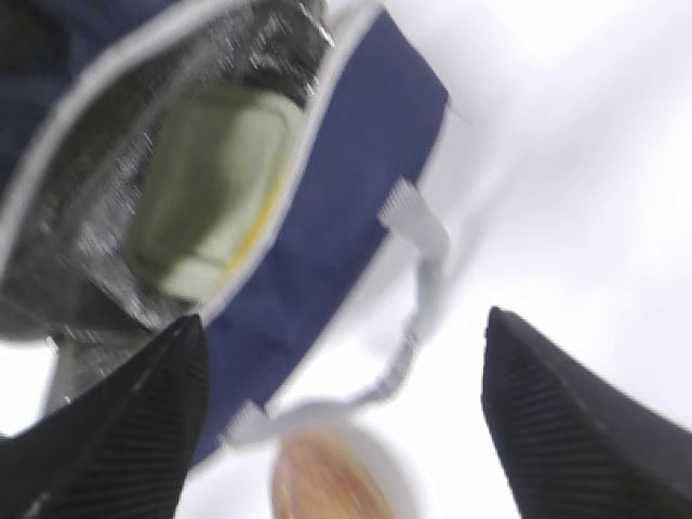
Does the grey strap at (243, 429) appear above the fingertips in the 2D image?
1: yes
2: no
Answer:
2
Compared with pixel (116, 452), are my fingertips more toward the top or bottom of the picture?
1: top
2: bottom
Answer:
1
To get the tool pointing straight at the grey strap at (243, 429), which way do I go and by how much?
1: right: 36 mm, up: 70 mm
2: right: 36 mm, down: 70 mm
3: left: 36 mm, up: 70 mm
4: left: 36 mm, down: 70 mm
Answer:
4
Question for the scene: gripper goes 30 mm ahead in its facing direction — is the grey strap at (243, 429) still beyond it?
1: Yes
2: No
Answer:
1
